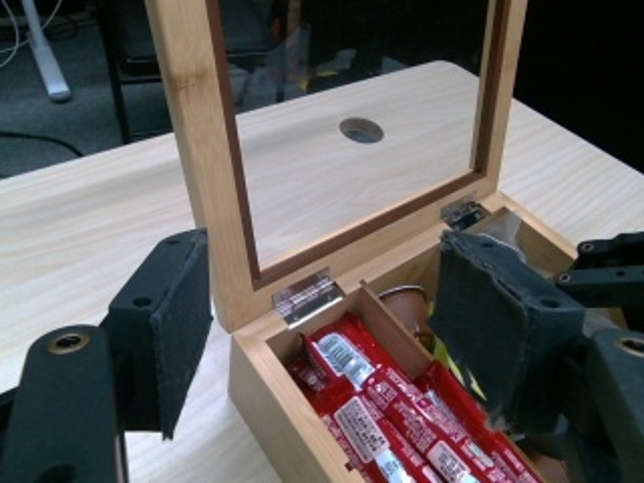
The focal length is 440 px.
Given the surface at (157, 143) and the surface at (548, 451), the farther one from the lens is the surface at (157, 143).
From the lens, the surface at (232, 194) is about 7.3 inches away.
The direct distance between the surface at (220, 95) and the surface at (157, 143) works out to 11.1 inches.
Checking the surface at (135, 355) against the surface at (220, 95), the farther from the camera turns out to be the surface at (220, 95).
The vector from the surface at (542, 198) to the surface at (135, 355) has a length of 18.5 inches.
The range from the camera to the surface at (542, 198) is 18.1 inches.
